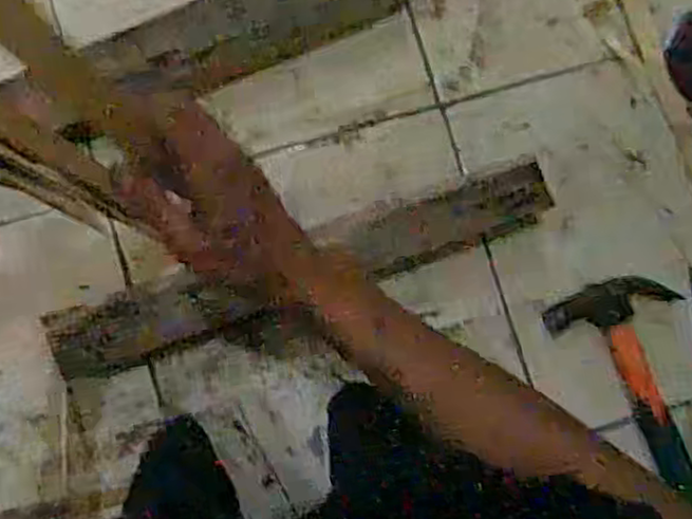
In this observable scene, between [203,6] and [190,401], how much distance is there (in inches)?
12.67

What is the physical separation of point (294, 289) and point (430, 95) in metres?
0.205

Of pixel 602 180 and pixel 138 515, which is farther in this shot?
pixel 602 180

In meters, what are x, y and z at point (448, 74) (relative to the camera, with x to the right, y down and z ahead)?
(0.087, -0.160, 0.668)

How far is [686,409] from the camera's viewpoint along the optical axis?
636mm

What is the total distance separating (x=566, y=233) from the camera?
2.150ft

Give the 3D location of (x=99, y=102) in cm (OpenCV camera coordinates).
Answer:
(-19.7, -12.6, 59.4)

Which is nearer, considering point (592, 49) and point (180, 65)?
point (180, 65)

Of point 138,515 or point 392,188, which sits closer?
point 138,515

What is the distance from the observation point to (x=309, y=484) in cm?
61.1

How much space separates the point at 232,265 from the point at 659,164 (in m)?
0.376

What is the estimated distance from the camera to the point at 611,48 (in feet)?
2.222

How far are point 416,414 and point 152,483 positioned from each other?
21.8cm

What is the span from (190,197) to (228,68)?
11.1 cm

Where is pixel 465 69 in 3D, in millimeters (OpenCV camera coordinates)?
(102, -164, 669)

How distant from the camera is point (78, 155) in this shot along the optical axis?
58.8 cm

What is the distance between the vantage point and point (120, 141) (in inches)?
23.68

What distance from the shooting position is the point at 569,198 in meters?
0.659

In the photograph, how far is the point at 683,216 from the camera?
26.50 inches

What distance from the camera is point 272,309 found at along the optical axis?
628mm

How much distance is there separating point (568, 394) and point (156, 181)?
0.383 metres
